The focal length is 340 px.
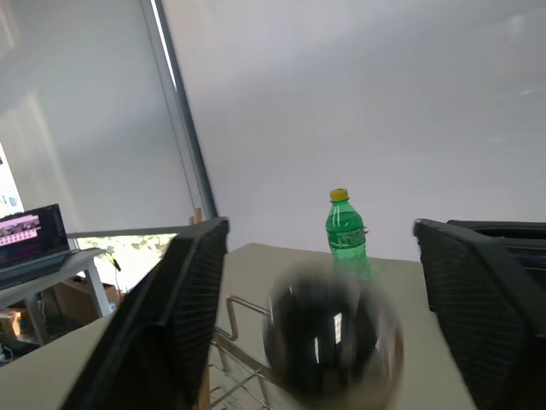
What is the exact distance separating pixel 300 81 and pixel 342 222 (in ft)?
1.497

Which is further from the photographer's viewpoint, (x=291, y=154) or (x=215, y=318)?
(x=291, y=154)

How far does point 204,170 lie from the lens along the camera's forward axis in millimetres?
1202

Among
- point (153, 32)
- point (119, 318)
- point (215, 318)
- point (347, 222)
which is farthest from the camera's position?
point (153, 32)

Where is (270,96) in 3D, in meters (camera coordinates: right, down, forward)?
(0.007, -0.297, 0.920)

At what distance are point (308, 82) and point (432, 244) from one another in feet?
2.663

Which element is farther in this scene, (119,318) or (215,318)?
(215,318)

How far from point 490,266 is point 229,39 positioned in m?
1.022

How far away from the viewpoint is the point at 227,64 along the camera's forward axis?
0.986 meters

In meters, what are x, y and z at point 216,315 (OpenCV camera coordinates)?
(-0.013, 0.027, 0.083)

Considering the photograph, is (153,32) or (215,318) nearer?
(215,318)

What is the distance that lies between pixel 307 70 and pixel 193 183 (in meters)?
0.633

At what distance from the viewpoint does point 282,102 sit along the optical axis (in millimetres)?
901

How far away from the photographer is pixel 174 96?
119.6cm

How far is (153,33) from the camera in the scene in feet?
3.833

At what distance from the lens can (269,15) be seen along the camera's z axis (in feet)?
2.799

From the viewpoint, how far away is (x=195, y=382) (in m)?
0.069

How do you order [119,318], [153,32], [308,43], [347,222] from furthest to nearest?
[153,32] > [308,43] > [347,222] > [119,318]

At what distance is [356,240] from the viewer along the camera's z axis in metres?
0.560

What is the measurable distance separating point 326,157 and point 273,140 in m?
0.174

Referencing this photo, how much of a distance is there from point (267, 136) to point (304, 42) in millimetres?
266

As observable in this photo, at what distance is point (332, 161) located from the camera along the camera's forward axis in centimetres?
85.8

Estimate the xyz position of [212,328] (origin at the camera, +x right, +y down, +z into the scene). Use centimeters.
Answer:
(-1.3, 2.9, 7.9)
